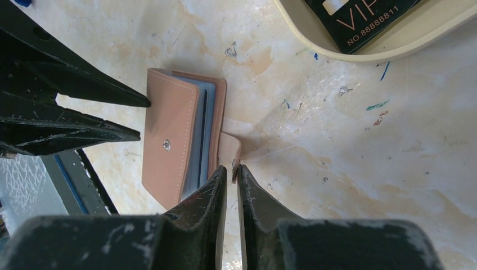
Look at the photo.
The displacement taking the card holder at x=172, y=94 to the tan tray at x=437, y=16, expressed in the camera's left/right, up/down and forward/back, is 14.0 cm right, 2.4 cm up and 6.7 cm back.
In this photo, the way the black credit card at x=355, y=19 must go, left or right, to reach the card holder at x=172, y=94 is left.
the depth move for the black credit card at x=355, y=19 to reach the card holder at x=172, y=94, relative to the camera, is farther
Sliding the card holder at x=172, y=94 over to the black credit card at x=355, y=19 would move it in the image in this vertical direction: up.
